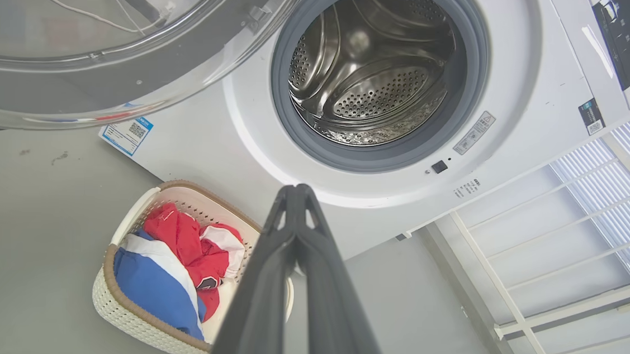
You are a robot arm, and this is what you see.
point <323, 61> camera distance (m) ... 0.796
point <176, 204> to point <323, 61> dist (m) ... 0.564
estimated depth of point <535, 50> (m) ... 0.388
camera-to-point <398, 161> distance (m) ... 0.539
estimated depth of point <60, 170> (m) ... 0.479
